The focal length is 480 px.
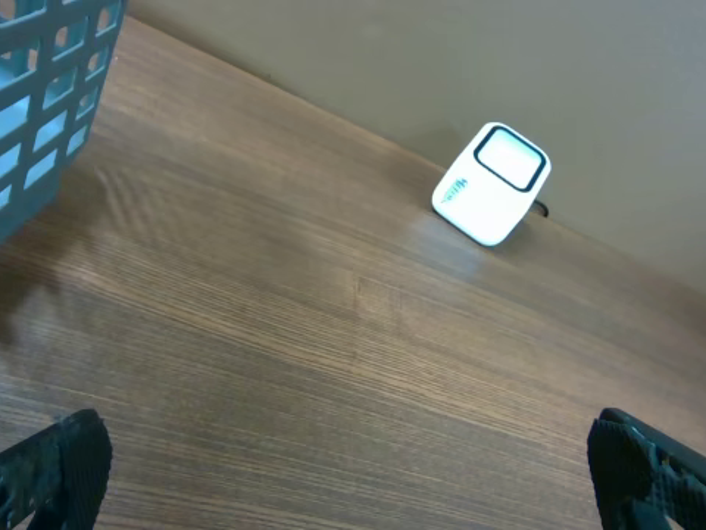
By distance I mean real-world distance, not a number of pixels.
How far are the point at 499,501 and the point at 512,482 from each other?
0.066 ft

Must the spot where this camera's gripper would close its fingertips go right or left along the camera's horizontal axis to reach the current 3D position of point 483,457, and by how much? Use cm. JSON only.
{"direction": "right", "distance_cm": 8.2}

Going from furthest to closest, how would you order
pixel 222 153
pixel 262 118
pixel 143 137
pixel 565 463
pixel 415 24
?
pixel 415 24 > pixel 262 118 > pixel 222 153 > pixel 143 137 > pixel 565 463

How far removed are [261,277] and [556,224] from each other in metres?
0.489

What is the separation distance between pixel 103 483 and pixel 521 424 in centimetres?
30.2

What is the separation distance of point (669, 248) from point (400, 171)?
438 millimetres

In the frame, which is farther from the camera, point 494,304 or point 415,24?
point 415,24

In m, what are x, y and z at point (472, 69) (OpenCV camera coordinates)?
(0.138, -0.224, 0.548)

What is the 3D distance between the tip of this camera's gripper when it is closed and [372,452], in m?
0.183

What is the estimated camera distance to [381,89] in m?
0.568

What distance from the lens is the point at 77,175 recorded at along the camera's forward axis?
1.022 feet

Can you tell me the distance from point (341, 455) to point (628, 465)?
7.54 inches

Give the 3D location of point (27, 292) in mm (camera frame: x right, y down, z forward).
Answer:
(-164, 14, 238)

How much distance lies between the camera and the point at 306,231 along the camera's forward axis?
1.262 ft

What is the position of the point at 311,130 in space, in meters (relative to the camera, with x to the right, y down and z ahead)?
(-0.046, -0.146, 0.520)

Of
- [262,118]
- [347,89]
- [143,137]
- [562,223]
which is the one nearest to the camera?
[143,137]

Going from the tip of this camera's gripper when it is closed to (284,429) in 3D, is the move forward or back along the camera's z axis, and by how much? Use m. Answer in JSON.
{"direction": "forward", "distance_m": 0.155}

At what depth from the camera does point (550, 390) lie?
37.9cm

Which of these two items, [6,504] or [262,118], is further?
[262,118]

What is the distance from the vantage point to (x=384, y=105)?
0.580 meters

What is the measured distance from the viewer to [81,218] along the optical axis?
0.946 feet

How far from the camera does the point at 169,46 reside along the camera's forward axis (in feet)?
1.673

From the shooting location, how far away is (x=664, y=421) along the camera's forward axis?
16.66 inches

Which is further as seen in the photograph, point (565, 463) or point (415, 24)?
point (415, 24)

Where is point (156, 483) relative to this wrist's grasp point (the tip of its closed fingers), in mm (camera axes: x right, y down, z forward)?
(-83, 60, 108)

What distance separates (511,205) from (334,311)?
9.74 inches

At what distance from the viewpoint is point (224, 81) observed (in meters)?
0.509
